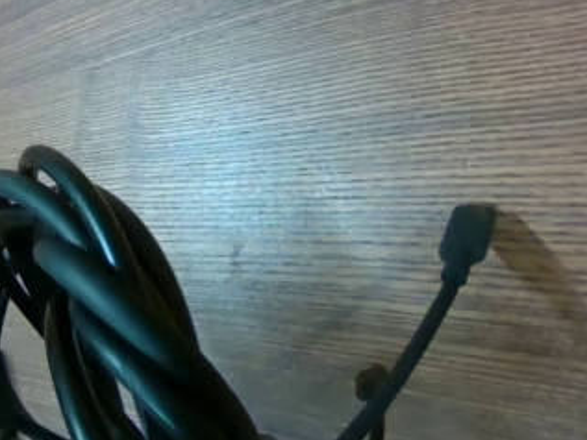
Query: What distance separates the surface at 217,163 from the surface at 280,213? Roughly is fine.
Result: ~38 millimetres
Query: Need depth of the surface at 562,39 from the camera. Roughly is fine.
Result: ~187 millimetres
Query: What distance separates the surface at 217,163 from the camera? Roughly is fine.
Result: ~245 millimetres
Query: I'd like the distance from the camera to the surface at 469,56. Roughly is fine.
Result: ~200 millimetres
